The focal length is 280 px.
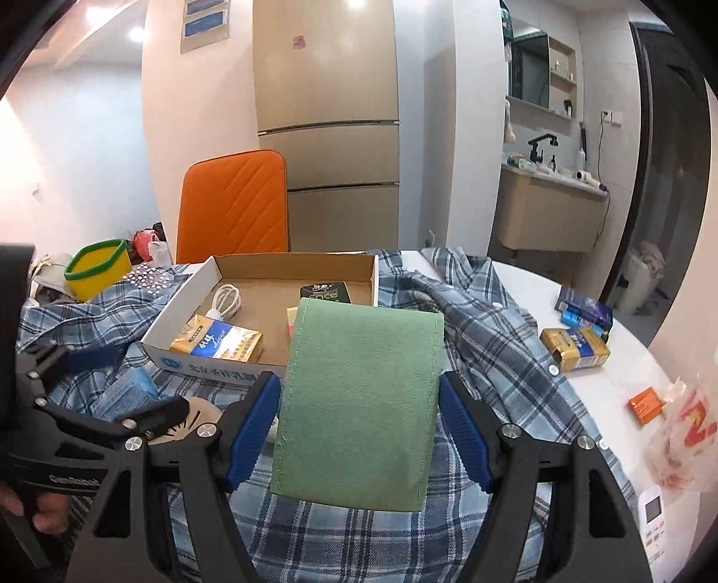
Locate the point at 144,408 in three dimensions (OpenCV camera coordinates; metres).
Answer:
(-0.116, 0.058, 0.108)

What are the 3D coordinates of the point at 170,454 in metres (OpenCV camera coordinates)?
(-0.059, 0.047, 0.061)

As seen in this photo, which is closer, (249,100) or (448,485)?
(448,485)

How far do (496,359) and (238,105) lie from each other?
1.630 meters

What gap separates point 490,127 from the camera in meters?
0.895

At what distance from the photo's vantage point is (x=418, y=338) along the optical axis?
0.121 m

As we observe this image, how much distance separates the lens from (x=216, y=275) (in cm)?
36.7

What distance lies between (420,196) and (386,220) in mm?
597

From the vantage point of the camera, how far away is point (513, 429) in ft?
0.231

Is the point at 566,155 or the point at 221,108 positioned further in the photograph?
the point at 566,155

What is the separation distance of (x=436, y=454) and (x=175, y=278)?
451 mm

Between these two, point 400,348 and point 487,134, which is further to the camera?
point 487,134

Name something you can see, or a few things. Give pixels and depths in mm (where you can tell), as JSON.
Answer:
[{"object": "white tabletop", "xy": [597, 381]}, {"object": "orange chair", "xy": [234, 206], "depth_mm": 596}, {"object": "cardboard box", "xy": [202, 292], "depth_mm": 337}, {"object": "yellow bin", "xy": [97, 269]}, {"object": "green cloth", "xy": [359, 399], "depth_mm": 112}, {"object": "plaid shirt", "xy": [485, 323], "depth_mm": 249}]

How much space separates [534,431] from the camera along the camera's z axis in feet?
0.545

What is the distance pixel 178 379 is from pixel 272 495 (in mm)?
160

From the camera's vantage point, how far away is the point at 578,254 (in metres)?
1.504

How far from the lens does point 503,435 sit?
0.069 m

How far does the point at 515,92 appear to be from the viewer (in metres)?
1.044
